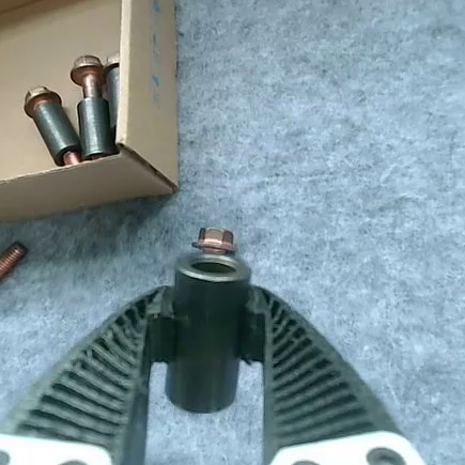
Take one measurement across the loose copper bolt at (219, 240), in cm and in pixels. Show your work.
Real size ≈ 1.6 cm
Edges: (198, 237), (233, 242)
Size in the image = √((233 − 198)² + (242 − 237)²) = 35 px
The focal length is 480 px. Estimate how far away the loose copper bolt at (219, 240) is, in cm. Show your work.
Distance from the camera = focal length × real size ÷ size in the image = 480 × 1.6 ÷ 35 = 21.9 cm
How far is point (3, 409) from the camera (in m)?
0.238
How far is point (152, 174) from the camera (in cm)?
22.0
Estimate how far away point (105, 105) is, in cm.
25.6
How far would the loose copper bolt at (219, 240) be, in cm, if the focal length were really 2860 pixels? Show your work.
Distance from the camera = focal length × real size ÷ size in the image = 2860 × 1.6 ÷ 35 = 130.7 cm
